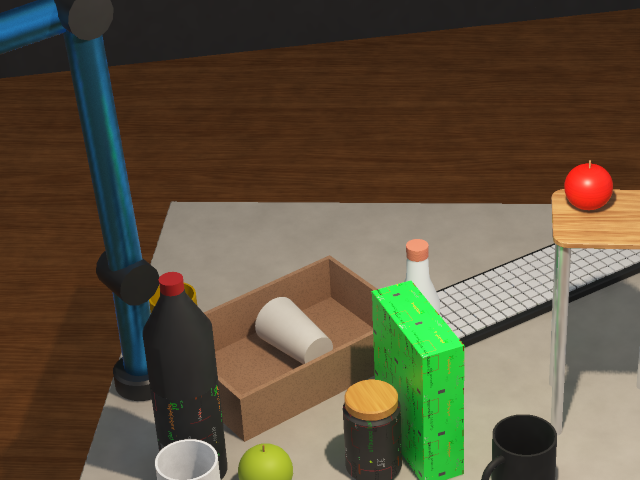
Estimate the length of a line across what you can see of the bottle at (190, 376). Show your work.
Actual span ≈ 8.4 cm
Opposite edges: (149, 381), (216, 373)
Span in the image = √((216 - 149)² + (381 - 373)²) = 67 px
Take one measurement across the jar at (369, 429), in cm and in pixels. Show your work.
Actual span ≈ 7.2 cm
Opposite edges: (344, 430), (400, 429)
Span in the image = √((400 - 344)² + (430 - 429)²) = 56 px
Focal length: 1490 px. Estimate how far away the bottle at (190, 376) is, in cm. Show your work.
Distance = focal length · actual span / span in the image = 1490 · 8.4 / 67 = 186.8 cm
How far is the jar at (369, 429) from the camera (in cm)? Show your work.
Distance = focal length · actual span / span in the image = 1490 · 7.2 / 56 = 191.6 cm
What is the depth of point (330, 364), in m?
2.076
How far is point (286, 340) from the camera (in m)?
2.140
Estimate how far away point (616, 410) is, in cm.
205.4
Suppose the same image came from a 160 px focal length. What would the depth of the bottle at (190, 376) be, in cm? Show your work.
Distance = focal length · actual span / span in the image = 160 · 8.4 / 67 = 20.1 cm
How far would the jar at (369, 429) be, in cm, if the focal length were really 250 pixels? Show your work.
Distance = focal length · actual span / span in the image = 250 · 7.2 / 56 = 32.1 cm
